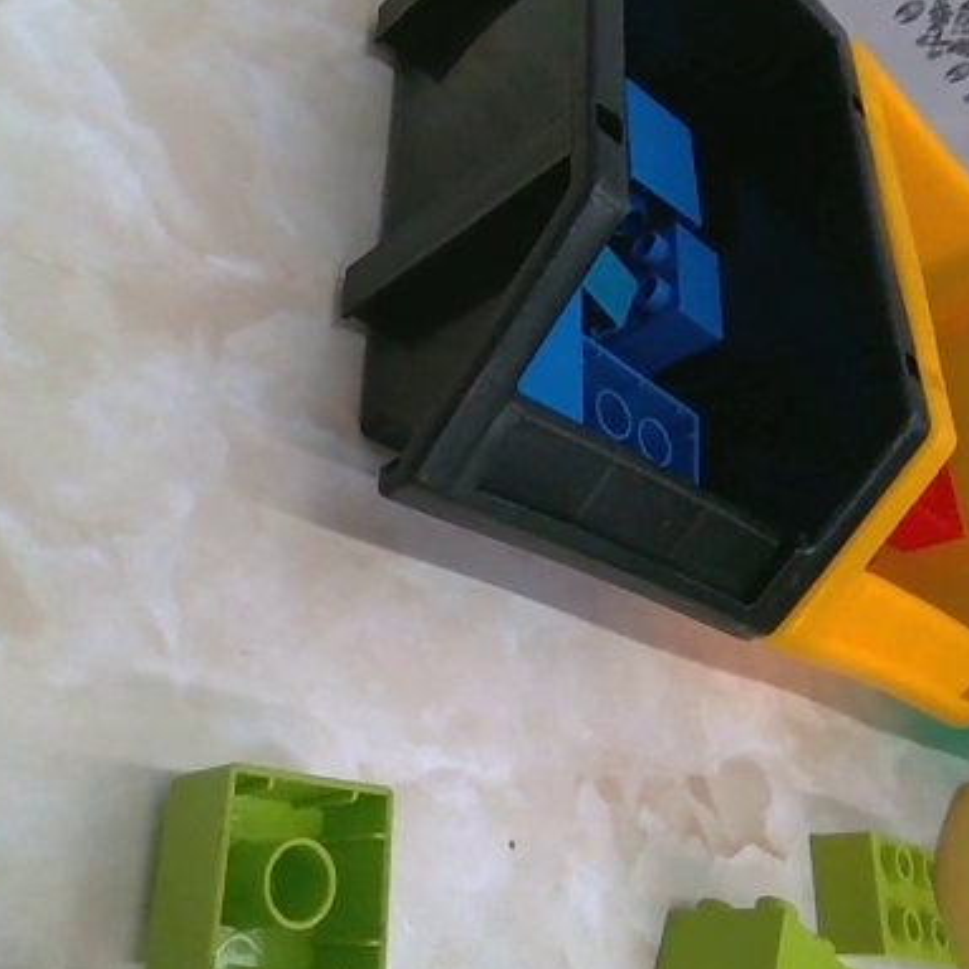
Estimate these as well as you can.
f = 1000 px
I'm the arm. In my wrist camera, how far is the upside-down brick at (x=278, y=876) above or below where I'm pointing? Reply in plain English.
0.056 m down in the tool frame.

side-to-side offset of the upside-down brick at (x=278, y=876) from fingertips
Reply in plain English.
Roughly 0.026 m to the left.

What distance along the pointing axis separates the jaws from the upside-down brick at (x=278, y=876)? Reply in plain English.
Looks like 0.043 m.

